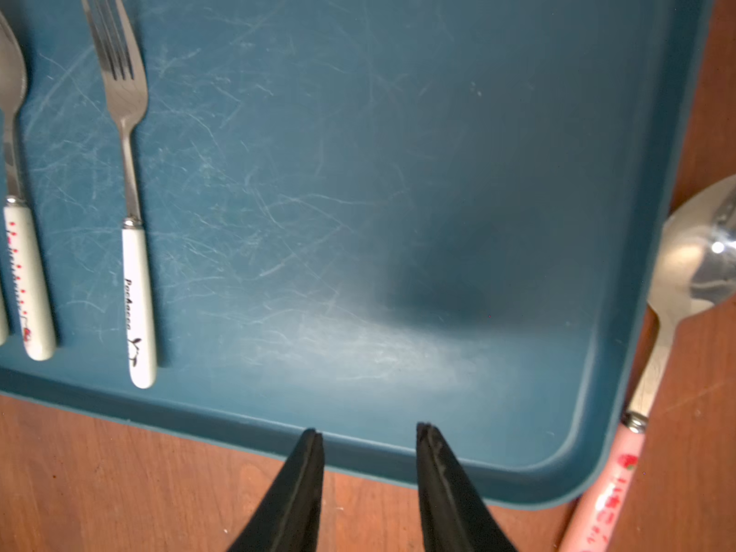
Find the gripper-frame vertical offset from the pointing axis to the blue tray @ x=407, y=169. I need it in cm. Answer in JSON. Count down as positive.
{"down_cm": -6.5}

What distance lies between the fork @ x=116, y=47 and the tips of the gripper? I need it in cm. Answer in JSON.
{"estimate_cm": 19.9}

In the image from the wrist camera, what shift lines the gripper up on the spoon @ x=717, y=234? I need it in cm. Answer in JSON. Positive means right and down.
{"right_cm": 11.9, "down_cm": -5.0}

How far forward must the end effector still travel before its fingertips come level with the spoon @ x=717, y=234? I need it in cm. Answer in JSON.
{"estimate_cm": 4.0}

